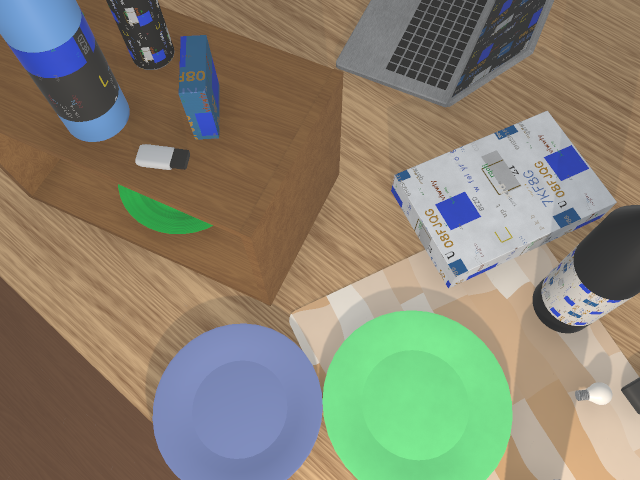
Order the plug at (162, 157) and the plate at (417, 401) by distance to the camera: which is closest?
a. the plate
b. the plug
Answer:
b. the plug
When you look at this picture and think about how far things are from the camera, which would you say is nearer, the box at (500, 197) or the point at (151, 442)?
a. the point at (151, 442)
b. the box at (500, 197)
Answer:
b. the box at (500, 197)
State how much farther from the camera the point at (420, 283) is than the point at (164, 197).
a. 36.5 cm
b. 21.8 cm
Answer:
b. 21.8 cm
Can you tell how far the point at (379, 277) is from the camera?
a. 55.9 cm
b. 87.2 cm
c. 35.8 cm
d. 23.0 cm
Answer:
b. 87.2 cm
Estimate the real-world distance between the plug at (162, 157) and the plate at (417, 401).
a. 95.3 cm
b. 46.3 cm
c. 136.7 cm
d. 66.5 cm
Answer:
b. 46.3 cm
Find the depth of the point at (450, 402).
a. 79.4 cm
b. 159.6 cm
c. 320.9 cm
d. 39.5 cm
Answer:
a. 79.4 cm
